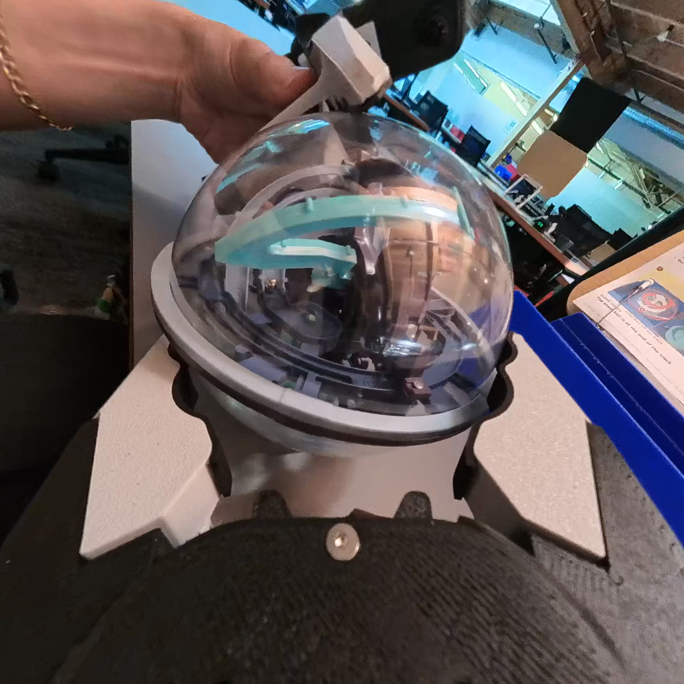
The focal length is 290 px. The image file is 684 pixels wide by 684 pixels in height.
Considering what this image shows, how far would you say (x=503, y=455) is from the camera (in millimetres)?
68

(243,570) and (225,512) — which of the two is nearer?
(243,570)

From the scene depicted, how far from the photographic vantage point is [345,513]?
0.167m

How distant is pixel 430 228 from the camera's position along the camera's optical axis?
91 mm

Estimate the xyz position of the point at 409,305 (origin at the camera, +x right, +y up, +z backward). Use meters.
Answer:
(0.021, 0.011, -0.090)

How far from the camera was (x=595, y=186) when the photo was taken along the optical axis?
4.968 meters

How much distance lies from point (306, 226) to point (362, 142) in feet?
0.140

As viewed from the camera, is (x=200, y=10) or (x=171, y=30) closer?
(x=171, y=30)

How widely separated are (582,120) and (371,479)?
2144 mm

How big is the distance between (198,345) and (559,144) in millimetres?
2223

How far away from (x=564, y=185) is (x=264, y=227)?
7.012 ft

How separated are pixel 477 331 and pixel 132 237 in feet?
0.772

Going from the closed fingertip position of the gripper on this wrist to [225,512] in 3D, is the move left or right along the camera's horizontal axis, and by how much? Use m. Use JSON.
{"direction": "left", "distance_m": 0.056}

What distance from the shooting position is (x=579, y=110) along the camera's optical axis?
1.467 m

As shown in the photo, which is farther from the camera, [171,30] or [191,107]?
[191,107]

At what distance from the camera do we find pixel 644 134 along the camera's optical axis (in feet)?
15.967

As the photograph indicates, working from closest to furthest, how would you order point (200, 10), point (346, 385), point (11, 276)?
point (346, 385), point (11, 276), point (200, 10)

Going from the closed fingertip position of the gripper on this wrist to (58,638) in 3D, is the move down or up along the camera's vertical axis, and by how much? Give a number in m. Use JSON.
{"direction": "down", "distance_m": 0.058}

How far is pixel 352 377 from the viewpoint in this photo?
88 mm

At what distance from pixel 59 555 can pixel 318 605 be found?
1.87 inches

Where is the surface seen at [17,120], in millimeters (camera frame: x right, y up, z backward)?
(-196, 133, -173)

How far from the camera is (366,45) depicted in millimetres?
100

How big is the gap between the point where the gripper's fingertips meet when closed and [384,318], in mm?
65

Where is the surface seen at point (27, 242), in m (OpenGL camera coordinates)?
(-0.980, 0.312, -0.895)

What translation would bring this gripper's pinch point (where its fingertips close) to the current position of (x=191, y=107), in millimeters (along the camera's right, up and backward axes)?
(-94, 132, -26)

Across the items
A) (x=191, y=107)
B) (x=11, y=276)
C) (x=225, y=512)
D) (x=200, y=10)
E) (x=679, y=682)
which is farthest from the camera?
(x=200, y=10)

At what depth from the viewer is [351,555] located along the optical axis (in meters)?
0.050
